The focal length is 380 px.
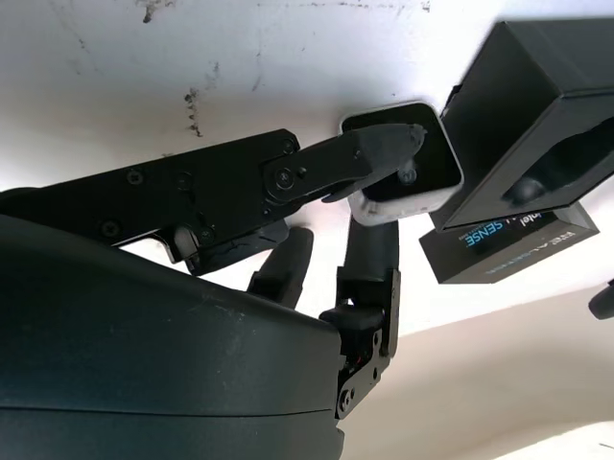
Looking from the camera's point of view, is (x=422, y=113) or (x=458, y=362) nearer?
(x=422, y=113)

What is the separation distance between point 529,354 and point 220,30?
1.03m

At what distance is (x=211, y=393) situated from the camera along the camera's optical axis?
6.3 centimetres

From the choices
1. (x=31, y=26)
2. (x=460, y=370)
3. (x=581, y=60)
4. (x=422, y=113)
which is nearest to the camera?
(x=31, y=26)

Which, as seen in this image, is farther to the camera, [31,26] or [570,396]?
[570,396]

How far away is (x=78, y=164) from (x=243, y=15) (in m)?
0.08

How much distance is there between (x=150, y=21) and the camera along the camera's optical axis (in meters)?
0.10

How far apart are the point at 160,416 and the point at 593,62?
153 millimetres

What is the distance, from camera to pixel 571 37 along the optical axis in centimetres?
12.6

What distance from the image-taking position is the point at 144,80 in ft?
0.38

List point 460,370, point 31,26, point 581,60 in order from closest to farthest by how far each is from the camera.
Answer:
point 31,26, point 581,60, point 460,370

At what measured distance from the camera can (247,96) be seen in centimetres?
13.0

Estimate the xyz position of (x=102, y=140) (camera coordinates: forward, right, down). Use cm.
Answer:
(13.1, -7.5, -3.2)

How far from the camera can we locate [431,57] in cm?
13.5

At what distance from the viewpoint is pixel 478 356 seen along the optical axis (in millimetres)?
885

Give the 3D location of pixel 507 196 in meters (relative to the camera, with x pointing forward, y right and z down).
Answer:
(0.171, 0.088, -0.016)

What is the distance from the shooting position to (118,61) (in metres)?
0.11

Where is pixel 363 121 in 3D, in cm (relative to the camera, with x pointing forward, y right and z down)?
(14.7, 1.9, -4.3)

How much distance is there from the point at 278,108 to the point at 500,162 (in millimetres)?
84

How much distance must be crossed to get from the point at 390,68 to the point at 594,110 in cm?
6.8

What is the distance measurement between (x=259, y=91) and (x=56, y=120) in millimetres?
66

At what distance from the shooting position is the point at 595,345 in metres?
0.91

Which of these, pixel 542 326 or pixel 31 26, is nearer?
pixel 31 26
